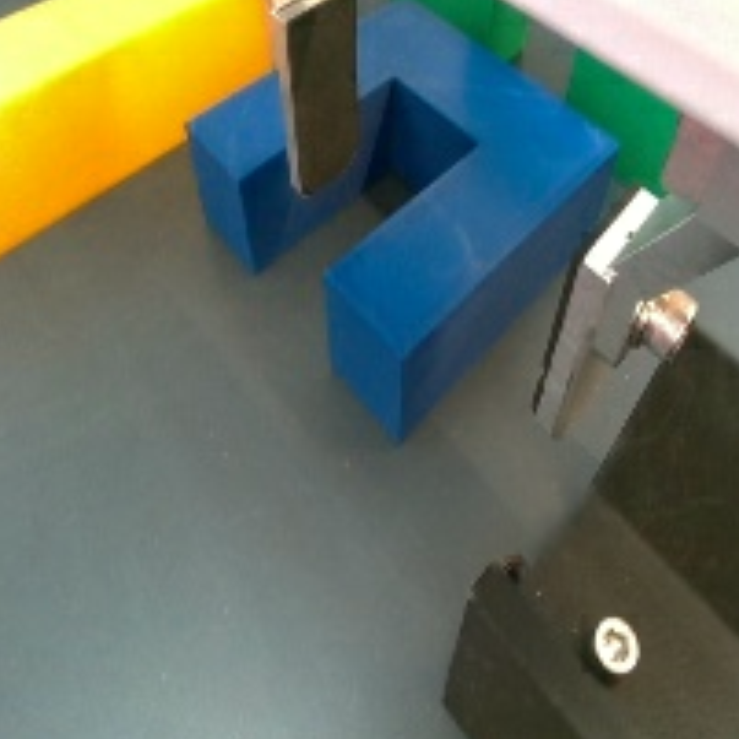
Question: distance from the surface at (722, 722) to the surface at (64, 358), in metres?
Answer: 0.192 metres

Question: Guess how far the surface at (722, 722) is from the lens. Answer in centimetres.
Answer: 12.2 centimetres

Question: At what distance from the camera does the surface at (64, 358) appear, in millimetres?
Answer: 181 millimetres

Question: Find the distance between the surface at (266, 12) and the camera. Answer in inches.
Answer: 6.0 inches

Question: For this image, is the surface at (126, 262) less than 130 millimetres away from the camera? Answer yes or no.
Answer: No

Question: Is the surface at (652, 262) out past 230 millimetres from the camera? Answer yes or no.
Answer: No

